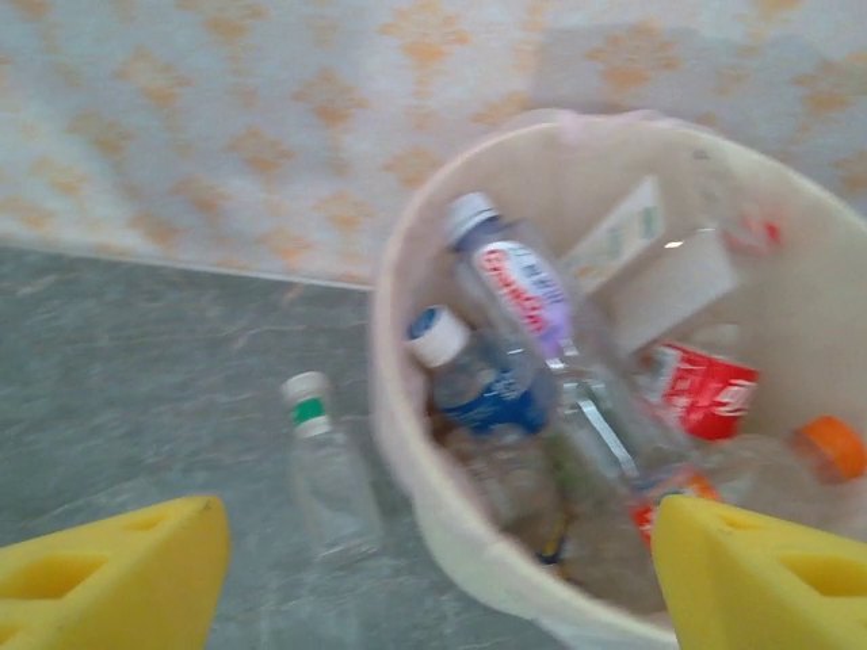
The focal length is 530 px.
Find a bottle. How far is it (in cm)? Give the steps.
Pixel: (327, 466)
Edge pixels: (292, 478), (359, 457)
Size in the image = sqrt((359 - 292)^2 + (478 - 457)^2) = 70 px
True size ≈ 5.8 cm
Depth = focal length * true size / size in the image = 530 * 5.8 / 70 = 43.9 cm
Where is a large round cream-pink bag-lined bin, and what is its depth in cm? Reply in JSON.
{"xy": [558, 169], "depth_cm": 30.8}
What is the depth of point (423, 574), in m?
0.44
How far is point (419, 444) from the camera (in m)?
0.20
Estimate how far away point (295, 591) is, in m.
0.43
